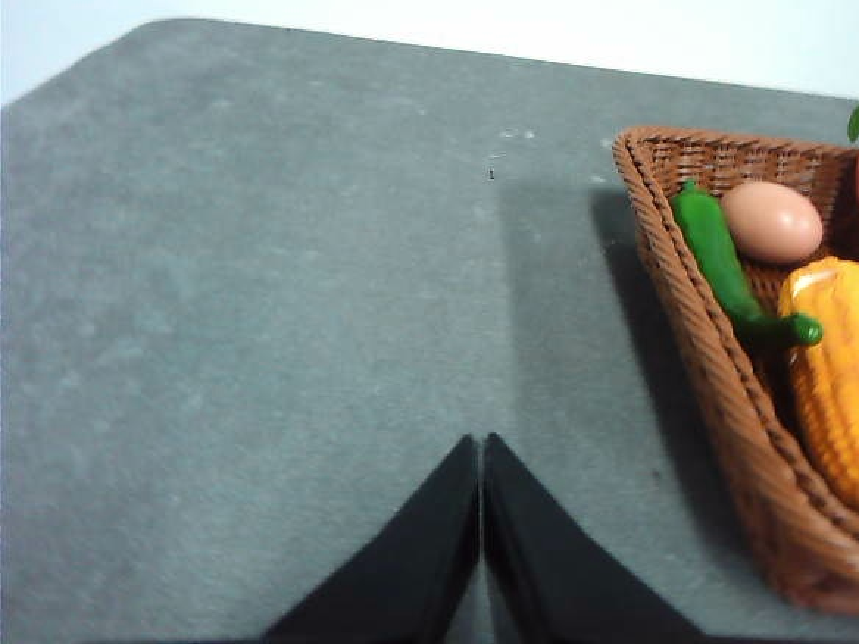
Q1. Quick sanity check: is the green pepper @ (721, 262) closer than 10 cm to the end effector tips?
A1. Nope.

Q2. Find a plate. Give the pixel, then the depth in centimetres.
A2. Not in frame.

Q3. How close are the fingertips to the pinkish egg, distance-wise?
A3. About 30.1 cm.

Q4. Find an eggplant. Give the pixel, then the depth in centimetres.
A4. Not in frame.

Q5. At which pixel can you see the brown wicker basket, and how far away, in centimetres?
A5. (706, 324), 24.8 cm

